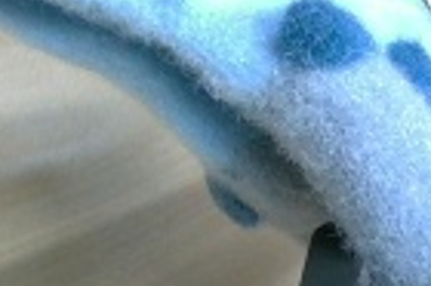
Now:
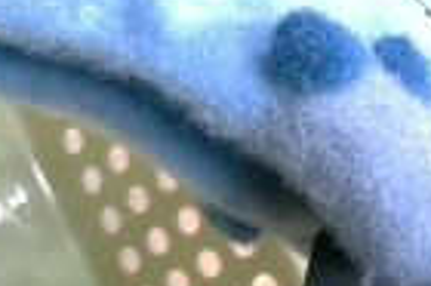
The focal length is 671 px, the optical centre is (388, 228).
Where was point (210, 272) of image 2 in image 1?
out of view
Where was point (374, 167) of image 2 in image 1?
moved
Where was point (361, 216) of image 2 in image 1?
moved
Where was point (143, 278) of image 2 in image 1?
out of view
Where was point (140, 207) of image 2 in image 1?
out of view
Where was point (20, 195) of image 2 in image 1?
out of view
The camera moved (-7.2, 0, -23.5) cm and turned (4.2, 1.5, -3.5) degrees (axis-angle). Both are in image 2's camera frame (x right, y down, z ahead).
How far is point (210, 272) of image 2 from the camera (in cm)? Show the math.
Match in image 1: out of view, so can't triangulate
Depth by eye ~ 20.8 cm
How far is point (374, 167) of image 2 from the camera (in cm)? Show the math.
Match in image 1: it moved, so can't triangulate
Depth by eye ~ 8.7 cm
